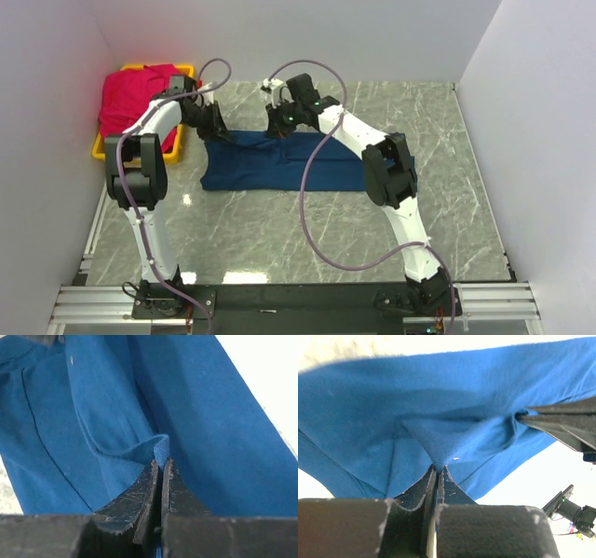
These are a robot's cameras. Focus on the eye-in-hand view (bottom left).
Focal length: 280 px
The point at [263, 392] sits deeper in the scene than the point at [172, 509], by 0.105 meters.
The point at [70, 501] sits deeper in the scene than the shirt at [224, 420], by 0.035 meters.
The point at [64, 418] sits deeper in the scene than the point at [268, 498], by 0.050 meters.
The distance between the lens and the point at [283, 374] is 0.184 meters.
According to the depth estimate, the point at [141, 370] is 0.218 meters from the camera.
